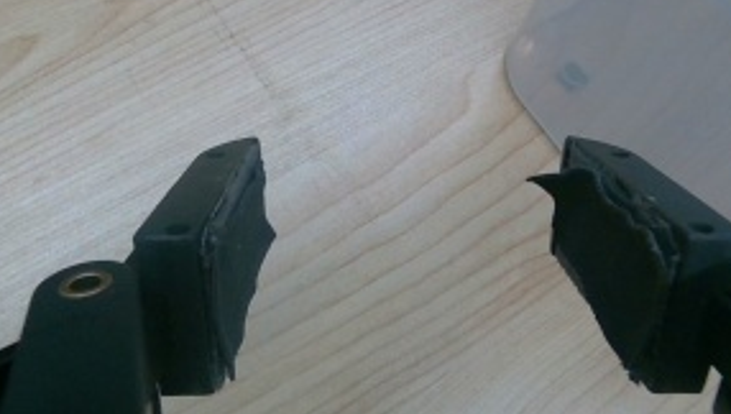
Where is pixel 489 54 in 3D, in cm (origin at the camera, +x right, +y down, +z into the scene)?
(5.0, -6.1, 22.0)

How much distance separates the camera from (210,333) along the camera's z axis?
81mm

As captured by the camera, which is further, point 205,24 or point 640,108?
point 205,24

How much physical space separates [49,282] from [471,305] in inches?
5.51

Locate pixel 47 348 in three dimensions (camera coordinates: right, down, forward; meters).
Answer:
(-0.035, 0.016, 0.062)

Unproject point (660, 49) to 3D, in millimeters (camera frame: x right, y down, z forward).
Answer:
(79, -42, 146)

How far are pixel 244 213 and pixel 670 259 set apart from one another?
0.066 meters

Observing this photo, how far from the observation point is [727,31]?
12.6 cm

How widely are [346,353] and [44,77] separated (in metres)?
0.144

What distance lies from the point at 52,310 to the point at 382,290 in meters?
0.127

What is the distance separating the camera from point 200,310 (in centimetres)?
7.9

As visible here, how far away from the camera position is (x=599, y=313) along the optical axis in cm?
9.7

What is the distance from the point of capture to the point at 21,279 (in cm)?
17.5

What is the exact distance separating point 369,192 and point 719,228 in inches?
5.06

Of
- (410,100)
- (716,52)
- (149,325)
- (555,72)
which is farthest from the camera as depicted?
(410,100)

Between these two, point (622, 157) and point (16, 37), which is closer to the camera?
point (622, 157)

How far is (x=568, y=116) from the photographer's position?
193 mm

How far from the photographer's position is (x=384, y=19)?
0.220 m

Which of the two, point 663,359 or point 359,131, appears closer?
point 663,359

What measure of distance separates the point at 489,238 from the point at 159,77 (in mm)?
133

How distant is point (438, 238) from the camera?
194 mm

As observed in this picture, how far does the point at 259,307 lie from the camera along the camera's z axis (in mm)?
180

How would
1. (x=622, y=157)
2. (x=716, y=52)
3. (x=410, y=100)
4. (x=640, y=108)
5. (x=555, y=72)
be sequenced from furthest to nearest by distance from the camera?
(x=410, y=100) → (x=555, y=72) → (x=640, y=108) → (x=716, y=52) → (x=622, y=157)
